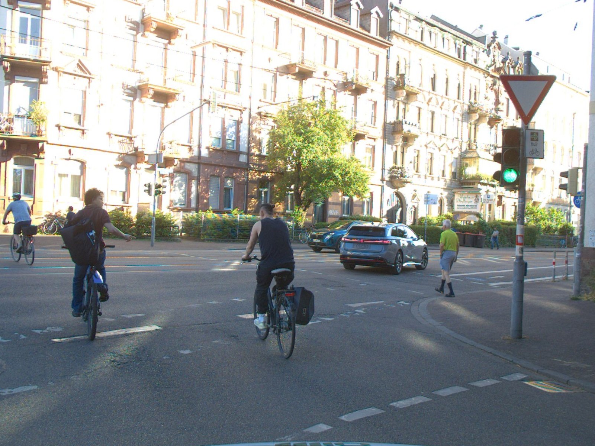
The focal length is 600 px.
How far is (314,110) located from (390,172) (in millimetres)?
13621

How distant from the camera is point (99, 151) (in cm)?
3263

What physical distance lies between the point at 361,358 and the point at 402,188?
46.5m

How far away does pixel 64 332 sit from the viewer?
7653 millimetres

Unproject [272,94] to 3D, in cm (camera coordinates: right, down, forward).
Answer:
(-177, -852, 4178)

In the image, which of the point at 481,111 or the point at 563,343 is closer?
the point at 563,343

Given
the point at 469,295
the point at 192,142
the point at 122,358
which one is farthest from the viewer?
the point at 192,142

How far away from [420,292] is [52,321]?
9.28 metres

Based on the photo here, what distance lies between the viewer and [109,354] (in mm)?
6701

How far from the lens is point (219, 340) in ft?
24.9

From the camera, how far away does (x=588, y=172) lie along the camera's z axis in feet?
43.7

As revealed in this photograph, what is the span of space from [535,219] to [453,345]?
2283 inches

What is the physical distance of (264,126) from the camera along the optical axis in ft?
136

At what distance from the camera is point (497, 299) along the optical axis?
1349 cm

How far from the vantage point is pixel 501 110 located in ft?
206

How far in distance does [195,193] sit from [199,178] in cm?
90

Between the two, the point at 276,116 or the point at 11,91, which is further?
the point at 276,116

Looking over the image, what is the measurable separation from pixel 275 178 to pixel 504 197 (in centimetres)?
3425

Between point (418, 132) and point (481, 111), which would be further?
point (481, 111)

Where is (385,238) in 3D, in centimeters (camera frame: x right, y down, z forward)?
(264, 43, 1815)

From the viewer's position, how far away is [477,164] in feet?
191

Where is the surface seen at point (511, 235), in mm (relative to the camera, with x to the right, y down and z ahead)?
(19024, 1028, 53614)

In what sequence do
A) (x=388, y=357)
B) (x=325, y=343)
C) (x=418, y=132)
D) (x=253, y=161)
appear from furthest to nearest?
1. (x=418, y=132)
2. (x=253, y=161)
3. (x=325, y=343)
4. (x=388, y=357)
